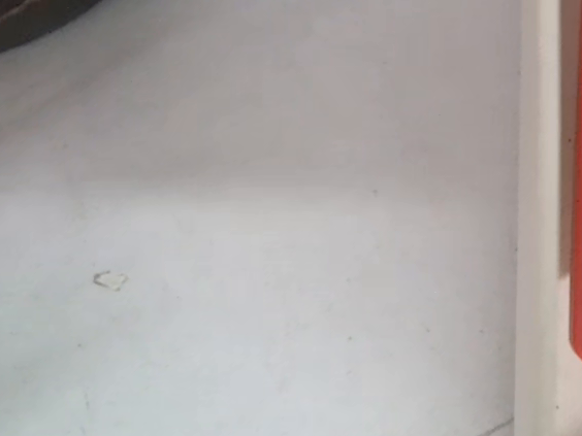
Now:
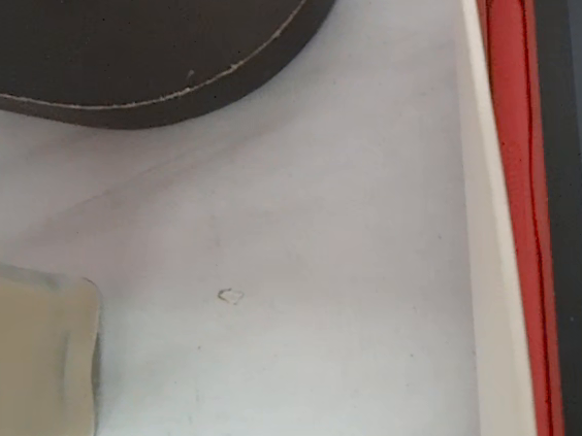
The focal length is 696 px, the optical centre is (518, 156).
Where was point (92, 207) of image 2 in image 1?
out of view
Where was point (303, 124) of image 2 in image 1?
[179, 44]
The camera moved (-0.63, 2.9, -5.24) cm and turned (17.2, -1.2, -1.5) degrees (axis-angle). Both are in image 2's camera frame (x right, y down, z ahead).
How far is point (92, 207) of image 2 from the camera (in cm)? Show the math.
Same point in image 1: out of view, so can't triangulate
Depth by eye ≈ 18.8 cm
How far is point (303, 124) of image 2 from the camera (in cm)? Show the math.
Same point in image 1: (179, 44)
Lens distortion: small, but non-square pixels can throw off triangulation
Depth by eye ≈ 20.0 cm
